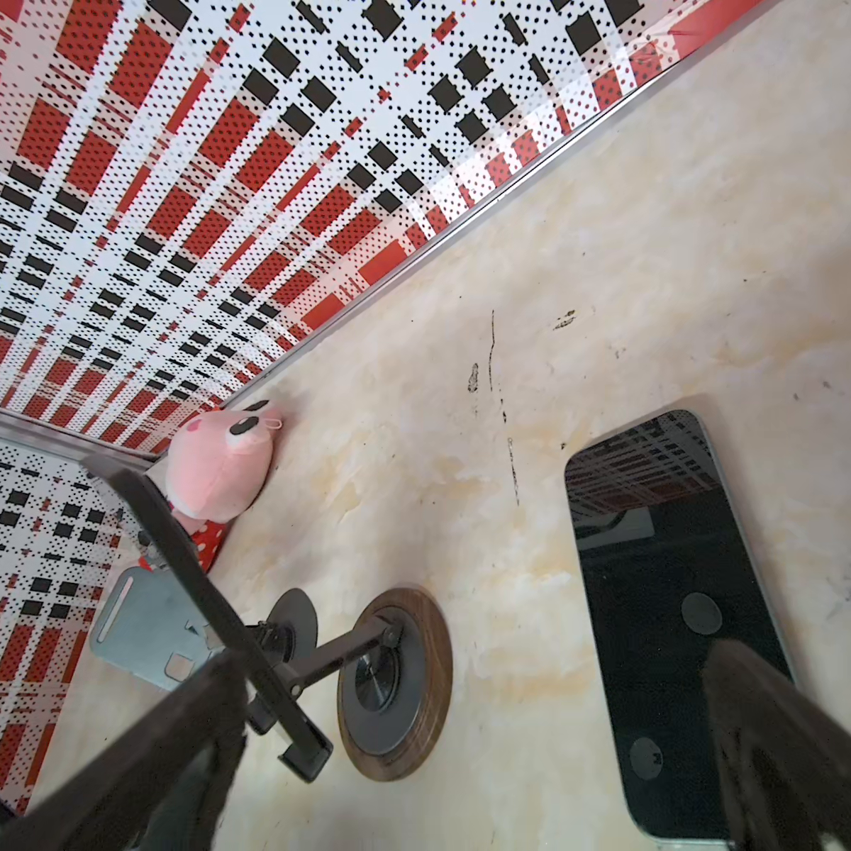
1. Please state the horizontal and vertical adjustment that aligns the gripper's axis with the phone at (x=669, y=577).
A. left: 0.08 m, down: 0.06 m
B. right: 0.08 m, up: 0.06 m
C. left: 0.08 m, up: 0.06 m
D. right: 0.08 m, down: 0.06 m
D. right: 0.08 m, down: 0.06 m
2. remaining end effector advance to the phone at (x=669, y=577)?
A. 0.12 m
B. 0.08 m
B. 0.08 m
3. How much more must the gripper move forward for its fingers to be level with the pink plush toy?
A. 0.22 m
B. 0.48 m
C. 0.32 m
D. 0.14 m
C. 0.32 m
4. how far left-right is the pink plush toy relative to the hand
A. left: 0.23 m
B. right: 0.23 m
A. left: 0.23 m
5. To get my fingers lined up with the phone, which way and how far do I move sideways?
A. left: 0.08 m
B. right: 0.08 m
B. right: 0.08 m
